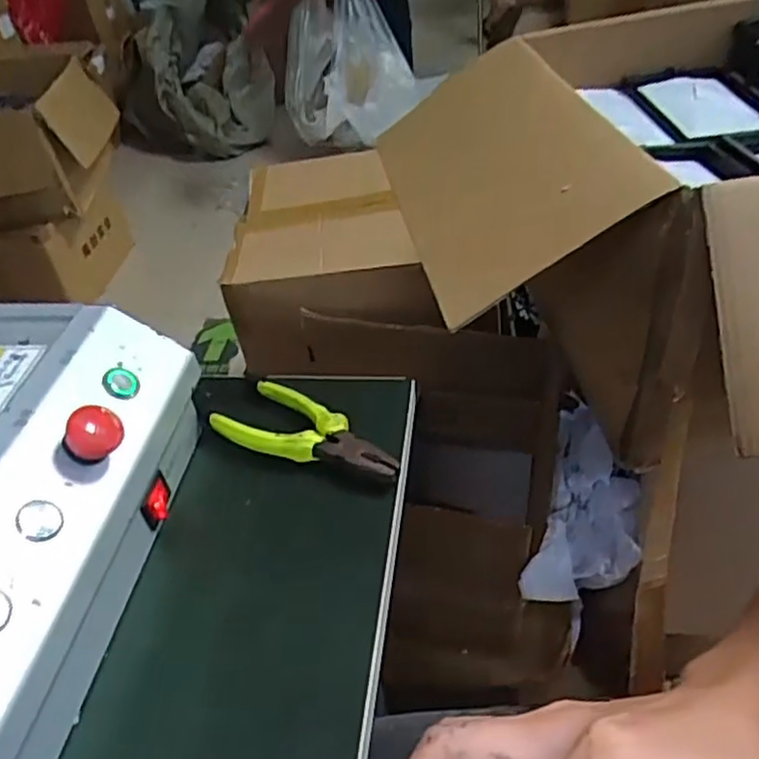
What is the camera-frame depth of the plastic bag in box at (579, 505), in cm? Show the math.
Opposite edges: (585, 404), (536, 602)
Actual size across the line of sight ≈ 21.0 cm
Size in pixels = √((585 - 536)² + (602 - 404)²) = 204 px
Focal length ≈ 680 px
Depth = focal length × actual size / size in pixels = 680 × 21.0 / 204 = 70.0 cm
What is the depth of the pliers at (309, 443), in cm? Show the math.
Opposite edges: (211, 413), (398, 475)
Actual size across the line of sight ≈ 13.7 cm
Size in pixels = √((398 - 211)² + (475 - 413)²) = 197 px
Depth = focal length × actual size / size in pixels = 680 × 13.7 / 197 = 47.3 cm
